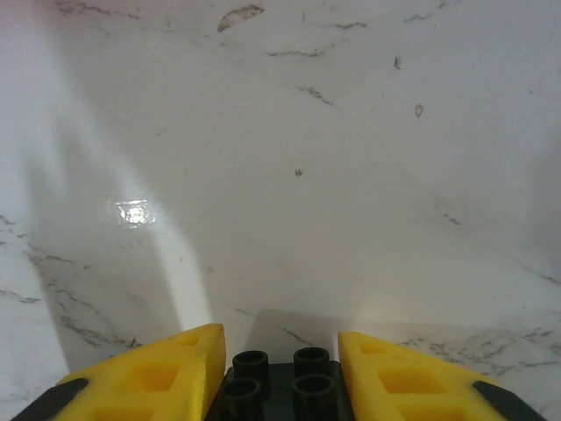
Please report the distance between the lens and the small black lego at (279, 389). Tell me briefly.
86 millimetres from the camera.
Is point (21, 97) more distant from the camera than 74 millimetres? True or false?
true
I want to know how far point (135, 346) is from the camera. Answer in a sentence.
I'd estimate 108 millimetres.
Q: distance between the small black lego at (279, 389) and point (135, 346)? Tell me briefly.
Somewhere around 51 millimetres.
